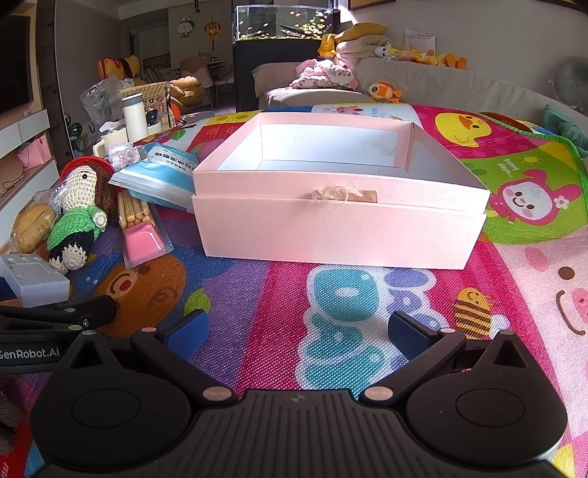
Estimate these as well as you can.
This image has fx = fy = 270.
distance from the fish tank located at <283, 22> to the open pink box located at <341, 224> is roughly 2656 mm
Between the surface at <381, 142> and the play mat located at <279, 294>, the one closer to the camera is the play mat located at <279, 294>.
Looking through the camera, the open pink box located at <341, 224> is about 170 mm away.
